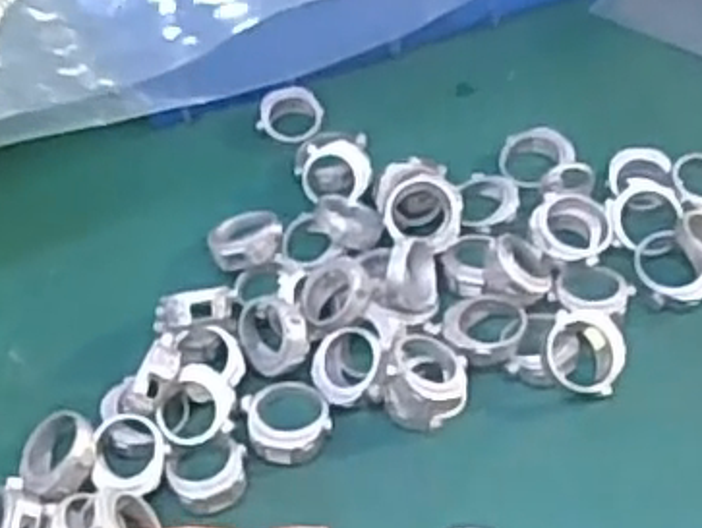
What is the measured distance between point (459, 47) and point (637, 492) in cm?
21.0

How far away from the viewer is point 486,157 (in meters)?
0.43

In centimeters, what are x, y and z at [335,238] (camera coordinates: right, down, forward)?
(-0.6, -0.9, 39.7)

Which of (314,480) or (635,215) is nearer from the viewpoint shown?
(314,480)

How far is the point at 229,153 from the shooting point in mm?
449

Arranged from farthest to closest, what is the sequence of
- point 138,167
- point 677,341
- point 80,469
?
1. point 138,167
2. point 677,341
3. point 80,469

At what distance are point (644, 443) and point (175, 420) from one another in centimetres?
15.3

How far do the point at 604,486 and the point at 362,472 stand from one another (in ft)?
0.25

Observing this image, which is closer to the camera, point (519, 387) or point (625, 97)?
point (519, 387)

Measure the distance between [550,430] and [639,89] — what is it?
0.16 metres

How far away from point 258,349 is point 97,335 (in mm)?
68

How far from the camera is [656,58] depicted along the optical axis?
1.517ft

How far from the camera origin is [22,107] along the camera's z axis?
36.6 cm

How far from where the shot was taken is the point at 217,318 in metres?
0.37

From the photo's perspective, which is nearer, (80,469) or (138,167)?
(80,469)

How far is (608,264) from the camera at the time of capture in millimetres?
391

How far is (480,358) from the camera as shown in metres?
0.37

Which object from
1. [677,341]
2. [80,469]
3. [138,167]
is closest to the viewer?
[80,469]

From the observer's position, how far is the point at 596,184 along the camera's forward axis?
41.5 centimetres

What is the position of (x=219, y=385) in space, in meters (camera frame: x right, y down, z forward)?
(-0.043, 0.039, 0.359)

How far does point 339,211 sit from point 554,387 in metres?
0.10

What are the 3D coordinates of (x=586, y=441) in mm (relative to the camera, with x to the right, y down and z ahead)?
(76, 57, 363)

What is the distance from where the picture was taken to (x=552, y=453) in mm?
361
